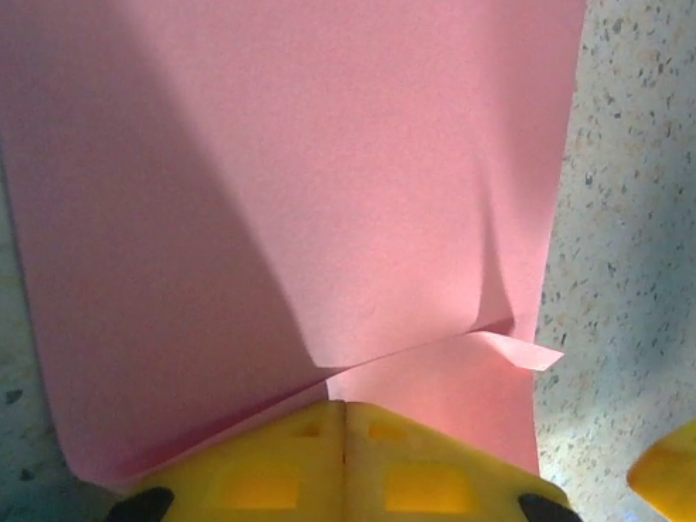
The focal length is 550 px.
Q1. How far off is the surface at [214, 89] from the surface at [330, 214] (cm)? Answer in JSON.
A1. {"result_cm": 2.6}

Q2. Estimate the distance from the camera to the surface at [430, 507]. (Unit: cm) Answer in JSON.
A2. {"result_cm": 7.5}

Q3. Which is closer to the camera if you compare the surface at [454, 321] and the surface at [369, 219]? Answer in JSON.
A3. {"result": "surface at [369, 219]"}

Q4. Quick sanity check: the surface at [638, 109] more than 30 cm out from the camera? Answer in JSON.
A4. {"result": false}

